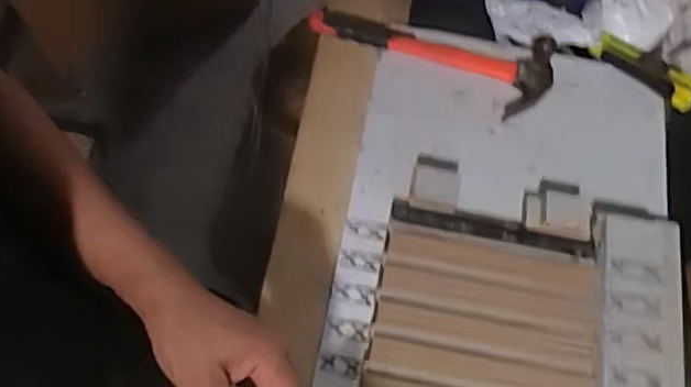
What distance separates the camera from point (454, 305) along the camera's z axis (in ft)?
1.745

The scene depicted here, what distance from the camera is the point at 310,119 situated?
0.627 m

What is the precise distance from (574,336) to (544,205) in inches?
4.92

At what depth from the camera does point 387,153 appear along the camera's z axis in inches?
24.13

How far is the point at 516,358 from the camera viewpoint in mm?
516

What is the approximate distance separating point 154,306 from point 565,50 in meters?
0.497

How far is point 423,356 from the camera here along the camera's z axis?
51.4 centimetres

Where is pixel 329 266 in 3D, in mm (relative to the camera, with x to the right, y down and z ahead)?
(-15, 69, 592)

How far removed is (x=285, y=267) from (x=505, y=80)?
290mm

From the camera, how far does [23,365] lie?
16.66 inches

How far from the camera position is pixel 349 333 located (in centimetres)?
53.7

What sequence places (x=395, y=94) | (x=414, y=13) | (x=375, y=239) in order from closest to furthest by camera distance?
(x=375, y=239) < (x=395, y=94) < (x=414, y=13)

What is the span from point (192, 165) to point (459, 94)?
0.890 m

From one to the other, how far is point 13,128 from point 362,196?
313 millimetres

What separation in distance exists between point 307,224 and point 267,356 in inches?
9.53

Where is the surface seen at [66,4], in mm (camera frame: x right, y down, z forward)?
(-575, -389, 1292)

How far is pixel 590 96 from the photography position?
0.637 metres

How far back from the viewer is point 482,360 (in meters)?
0.514

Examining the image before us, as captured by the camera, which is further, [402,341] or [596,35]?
[596,35]

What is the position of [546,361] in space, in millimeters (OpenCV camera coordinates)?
(165, 138, 515)

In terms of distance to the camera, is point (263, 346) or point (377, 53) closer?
point (263, 346)

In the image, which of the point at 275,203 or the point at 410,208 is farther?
the point at 275,203

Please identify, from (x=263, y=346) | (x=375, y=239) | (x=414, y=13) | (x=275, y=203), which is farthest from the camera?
(x=275, y=203)
